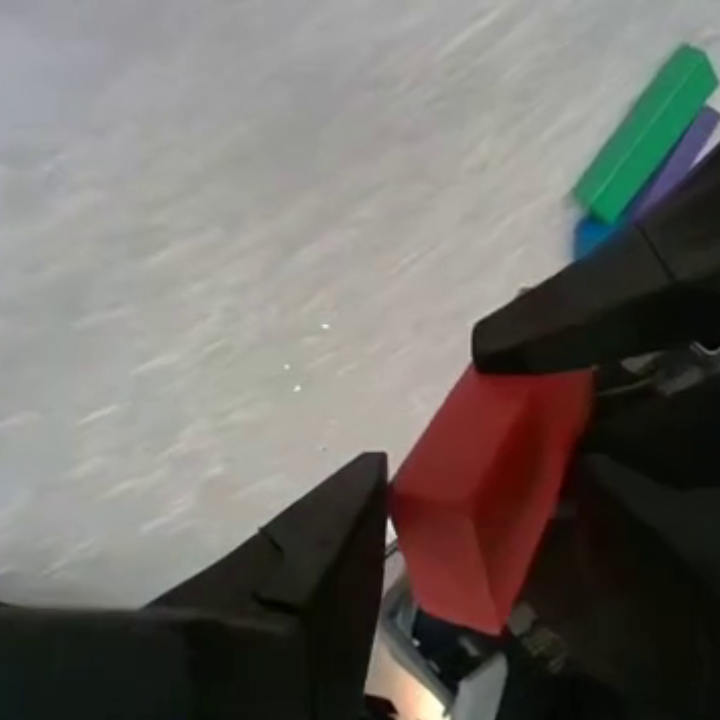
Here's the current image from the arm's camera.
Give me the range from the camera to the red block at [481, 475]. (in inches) The red block at [481, 475] has a depth from the camera of 3.8 in.
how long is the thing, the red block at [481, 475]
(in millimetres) The maximum extent of the red block at [481, 475] is roughly 42 mm.
